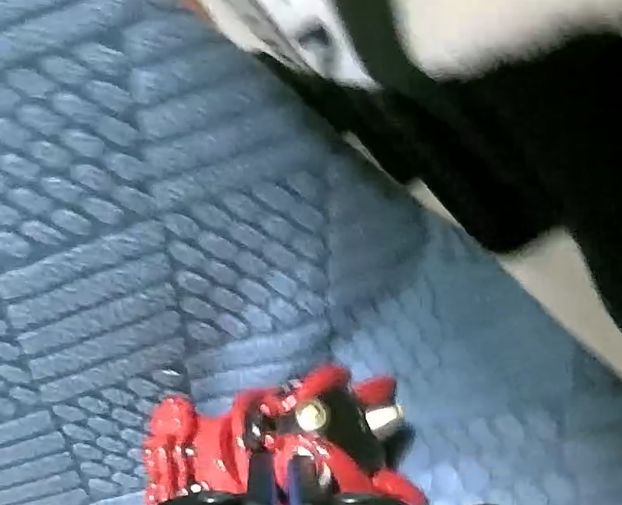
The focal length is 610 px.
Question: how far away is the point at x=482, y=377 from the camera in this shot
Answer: I'd estimate 25.1 cm.

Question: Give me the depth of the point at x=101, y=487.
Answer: Maybe 26.6 cm.

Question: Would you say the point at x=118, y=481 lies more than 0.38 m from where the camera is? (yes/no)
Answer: No

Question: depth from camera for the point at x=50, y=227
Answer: Close to 21.2 cm.

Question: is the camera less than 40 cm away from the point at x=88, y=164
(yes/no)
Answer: Yes

